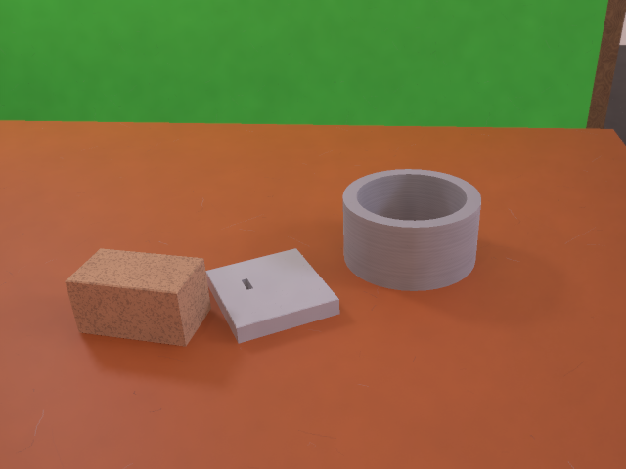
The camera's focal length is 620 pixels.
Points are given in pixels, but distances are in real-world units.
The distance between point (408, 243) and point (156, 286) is 16 cm.
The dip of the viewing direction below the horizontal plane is 29 degrees.
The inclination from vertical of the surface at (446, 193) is 0 degrees.
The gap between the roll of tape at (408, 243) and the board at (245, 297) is 3 cm.
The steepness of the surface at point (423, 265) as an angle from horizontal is 90 degrees.
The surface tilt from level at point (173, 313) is 90 degrees.
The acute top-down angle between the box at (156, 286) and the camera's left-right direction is 14 degrees.
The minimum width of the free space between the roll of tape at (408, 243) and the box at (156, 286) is 10 cm.
